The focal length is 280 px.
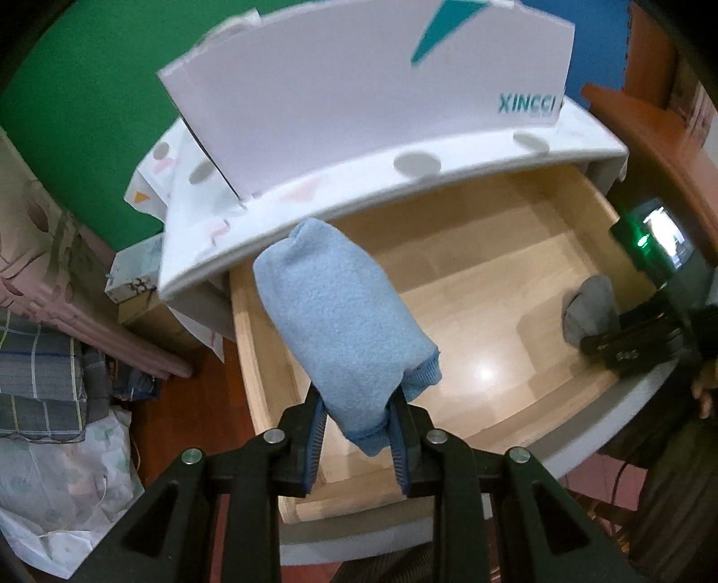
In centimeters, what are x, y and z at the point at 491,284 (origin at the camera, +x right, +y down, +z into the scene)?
(14.7, -2.7, 27.3)

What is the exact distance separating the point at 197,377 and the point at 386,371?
72.7 centimetres

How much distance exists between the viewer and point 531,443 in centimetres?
14.8

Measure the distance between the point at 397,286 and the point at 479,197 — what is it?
17.3cm

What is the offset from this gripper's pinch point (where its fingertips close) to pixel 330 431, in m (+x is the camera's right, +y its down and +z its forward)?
(-0.024, 0.082, 0.116)

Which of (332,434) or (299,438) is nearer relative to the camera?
(299,438)

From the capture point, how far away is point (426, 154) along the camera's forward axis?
16.8cm

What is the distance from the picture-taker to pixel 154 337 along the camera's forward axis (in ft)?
1.780

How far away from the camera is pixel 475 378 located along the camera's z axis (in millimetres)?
242

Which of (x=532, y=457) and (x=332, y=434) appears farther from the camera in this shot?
(x=332, y=434)

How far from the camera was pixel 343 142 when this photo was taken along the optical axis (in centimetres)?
16.3

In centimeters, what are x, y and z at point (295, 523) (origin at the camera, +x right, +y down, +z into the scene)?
(-4.3, 15.5, 15.2)

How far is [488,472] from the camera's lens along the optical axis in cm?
6.4

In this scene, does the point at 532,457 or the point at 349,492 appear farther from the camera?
the point at 349,492

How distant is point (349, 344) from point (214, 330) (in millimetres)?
198

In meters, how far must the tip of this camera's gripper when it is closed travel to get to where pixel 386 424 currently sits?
0.033

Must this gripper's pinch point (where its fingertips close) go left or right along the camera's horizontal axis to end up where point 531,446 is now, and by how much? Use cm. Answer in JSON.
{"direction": "right", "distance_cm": 12.3}

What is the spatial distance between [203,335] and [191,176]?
0.174 meters

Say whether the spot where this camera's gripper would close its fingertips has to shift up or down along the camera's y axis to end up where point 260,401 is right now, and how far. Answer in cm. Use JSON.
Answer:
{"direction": "down", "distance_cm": 3.5}

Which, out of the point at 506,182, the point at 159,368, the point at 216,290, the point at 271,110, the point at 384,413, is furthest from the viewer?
the point at 159,368

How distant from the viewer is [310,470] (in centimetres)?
7.1

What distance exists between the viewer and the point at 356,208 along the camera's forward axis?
6.59 inches

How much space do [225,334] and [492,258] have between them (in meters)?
0.302

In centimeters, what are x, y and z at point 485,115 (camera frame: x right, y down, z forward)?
(10.1, -15.1, 15.9)

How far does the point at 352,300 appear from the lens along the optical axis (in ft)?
0.337

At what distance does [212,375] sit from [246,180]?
63.0 centimetres

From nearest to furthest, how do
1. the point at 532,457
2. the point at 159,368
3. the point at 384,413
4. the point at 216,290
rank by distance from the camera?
the point at 532,457
the point at 384,413
the point at 216,290
the point at 159,368
